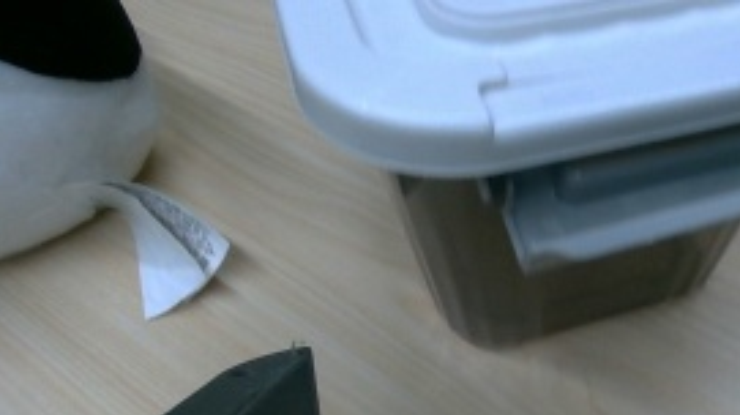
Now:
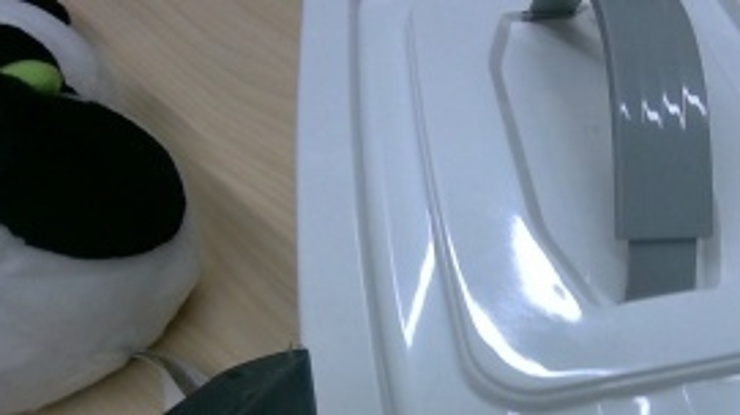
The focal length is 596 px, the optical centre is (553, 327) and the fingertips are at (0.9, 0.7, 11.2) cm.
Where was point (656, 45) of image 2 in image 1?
out of view
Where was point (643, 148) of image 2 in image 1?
out of view
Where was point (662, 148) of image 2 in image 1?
out of view
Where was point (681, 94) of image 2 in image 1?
out of view
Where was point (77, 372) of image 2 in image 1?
[47, 205]
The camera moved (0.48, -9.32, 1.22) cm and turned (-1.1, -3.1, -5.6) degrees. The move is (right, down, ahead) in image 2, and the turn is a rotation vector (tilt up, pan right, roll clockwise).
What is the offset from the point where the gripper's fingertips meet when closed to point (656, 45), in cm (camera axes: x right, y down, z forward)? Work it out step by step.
In image 1: out of view, so can't triangulate
Depth ≈ 15.3 cm
Right of the camera = (x - centre x) * depth / focal length = (656 - 553) * 15.3 / 596 = 2.6 cm
Down from the camera = (y - centre y) * depth / focal length = (45 - 327) * 15.3 / 596 = -7.2 cm
From the fingertips = (right, down, depth) - fingertips = (2.6, -7.2, 15.3) - (0.9, 0.7, 11.2) = (1.7, -7.9, 4.1) cm
Between the fingers? no
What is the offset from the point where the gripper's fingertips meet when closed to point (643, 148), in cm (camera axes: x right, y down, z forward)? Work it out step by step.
In image 1: out of view, so can't triangulate
Depth ≈ 14.9 cm
Right of the camera = (x - centre x) * depth / focal length = (643 - 553) * 14.9 / 596 = 2.2 cm
Down from the camera = (y - centre y) * depth / focal length = (148 - 327) * 14.9 / 596 = -4.5 cm
From the fingertips = (right, down, depth) - fingertips = (2.2, -4.5, 14.9) - (0.9, 0.7, 11.2) = (1.3, -5.2, 3.7) cm
Between the fingers? no
